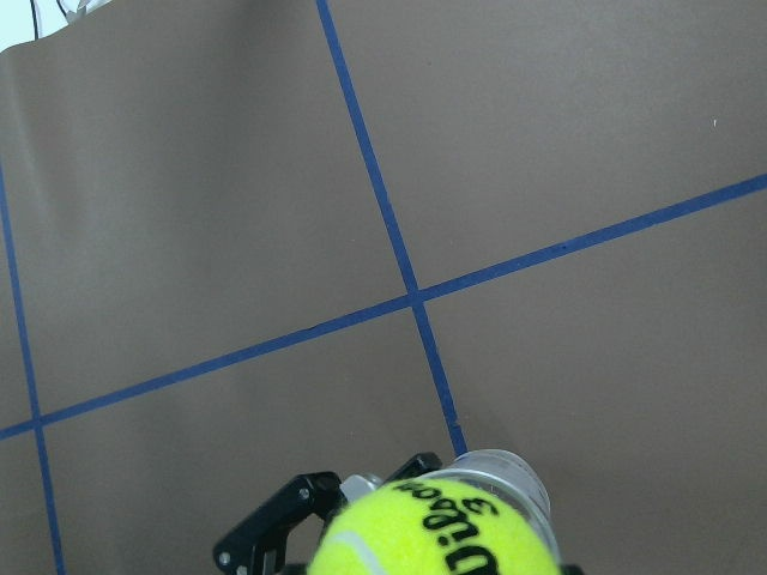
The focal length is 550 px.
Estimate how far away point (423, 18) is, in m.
0.473
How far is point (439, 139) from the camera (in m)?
0.457
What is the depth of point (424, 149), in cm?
46.0
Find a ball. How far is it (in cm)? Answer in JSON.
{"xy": [416, 526], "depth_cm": 12.3}
